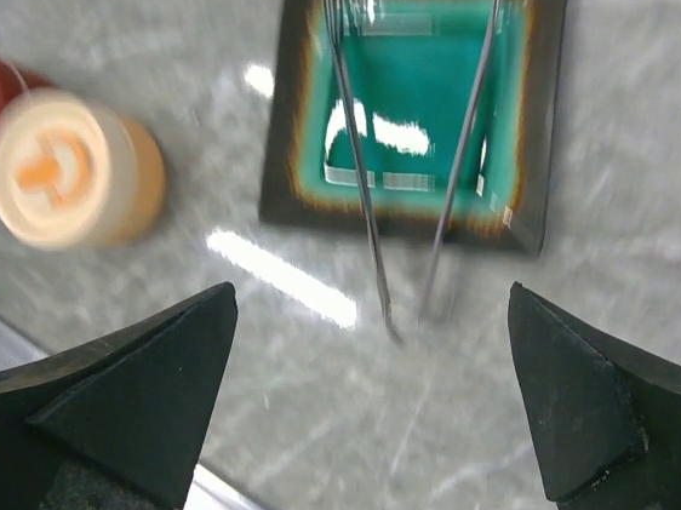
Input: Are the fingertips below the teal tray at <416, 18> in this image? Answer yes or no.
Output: yes
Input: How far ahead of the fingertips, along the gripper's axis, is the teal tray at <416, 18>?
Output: around 26.7 cm
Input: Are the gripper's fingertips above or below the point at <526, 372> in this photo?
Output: above
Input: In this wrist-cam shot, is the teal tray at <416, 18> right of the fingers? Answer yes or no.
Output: yes
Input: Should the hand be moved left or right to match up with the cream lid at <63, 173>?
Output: left
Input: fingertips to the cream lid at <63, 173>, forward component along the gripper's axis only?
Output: around 18.1 cm
